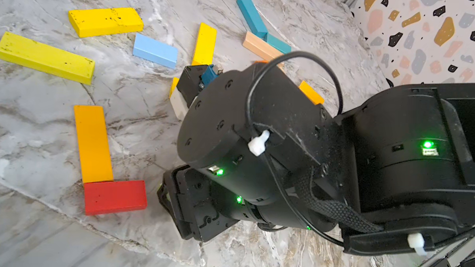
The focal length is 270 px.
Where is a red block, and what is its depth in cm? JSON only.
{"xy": [110, 196], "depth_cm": 28.3}
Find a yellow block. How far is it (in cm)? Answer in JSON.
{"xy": [20, 50], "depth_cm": 29.8}
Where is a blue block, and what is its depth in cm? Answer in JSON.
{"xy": [151, 50], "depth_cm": 38.1}
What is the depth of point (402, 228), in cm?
13.9
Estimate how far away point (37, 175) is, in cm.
27.2
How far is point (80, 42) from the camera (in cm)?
35.0
